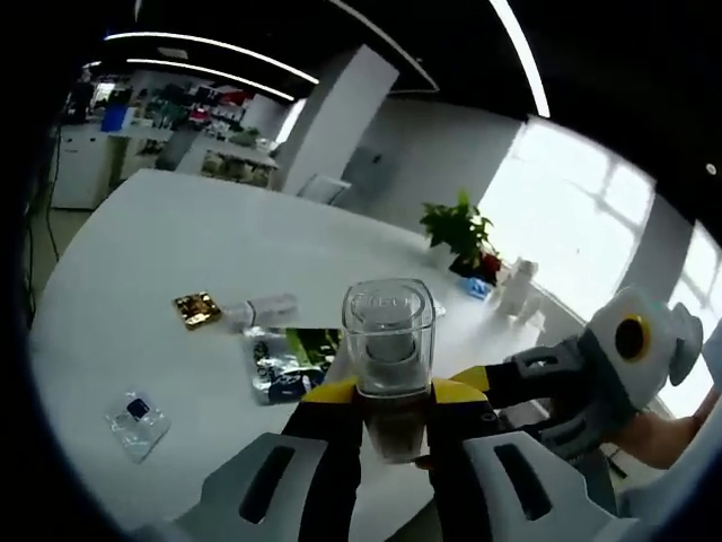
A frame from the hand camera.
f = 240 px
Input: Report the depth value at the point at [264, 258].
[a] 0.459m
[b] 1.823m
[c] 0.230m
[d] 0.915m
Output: [a] 0.459m
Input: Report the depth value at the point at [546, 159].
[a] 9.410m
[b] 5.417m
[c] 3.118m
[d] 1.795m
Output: [d] 1.795m
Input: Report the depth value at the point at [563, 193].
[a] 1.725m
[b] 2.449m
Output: [a] 1.725m
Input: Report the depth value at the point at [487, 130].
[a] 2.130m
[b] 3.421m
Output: [a] 2.130m
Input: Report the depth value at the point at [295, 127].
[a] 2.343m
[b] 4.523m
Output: [a] 2.343m
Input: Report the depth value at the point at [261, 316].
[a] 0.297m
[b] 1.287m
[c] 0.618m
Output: [a] 0.297m
